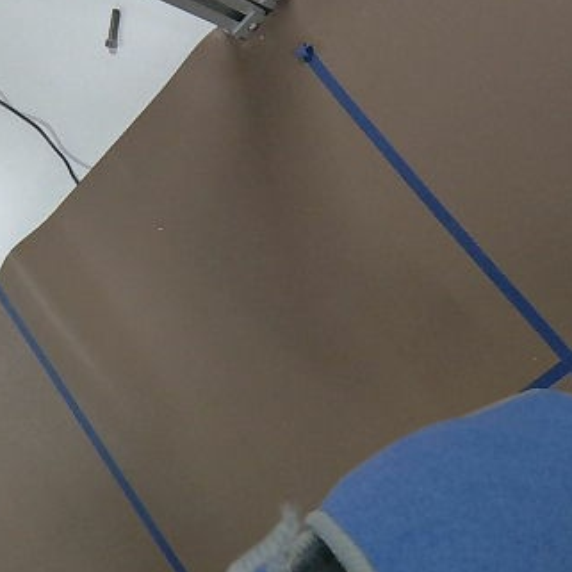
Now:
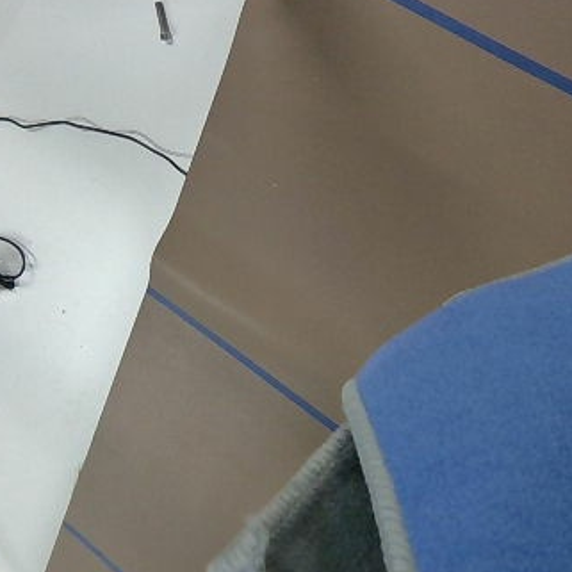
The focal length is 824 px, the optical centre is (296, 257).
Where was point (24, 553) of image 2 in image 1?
out of view
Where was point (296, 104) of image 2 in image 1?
[211, 159]
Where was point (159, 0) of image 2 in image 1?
[117, 8]
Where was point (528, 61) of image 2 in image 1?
[440, 206]
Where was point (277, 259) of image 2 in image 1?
[135, 301]
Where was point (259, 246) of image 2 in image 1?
[122, 282]
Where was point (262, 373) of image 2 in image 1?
[77, 409]
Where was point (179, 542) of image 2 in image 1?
out of view
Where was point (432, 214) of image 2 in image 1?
[300, 315]
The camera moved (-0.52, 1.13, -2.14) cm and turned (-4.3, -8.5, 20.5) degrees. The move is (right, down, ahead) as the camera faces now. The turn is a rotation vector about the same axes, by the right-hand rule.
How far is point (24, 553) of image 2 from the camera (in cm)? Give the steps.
Match in image 1: out of view, so can't triangulate
Estimated depth ~ 134.3 cm
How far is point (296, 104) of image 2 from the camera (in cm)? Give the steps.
Match in image 1: (211, 159)
Lens distortion: small
Corrected for the turn = (211, 159) rotated by (4.3, 8.5, -20.5) degrees = (291, 112)
Disparity in y = 112 - 104 = 8 px, too small to triangulate
Estimated depth ~ 74.8 cm
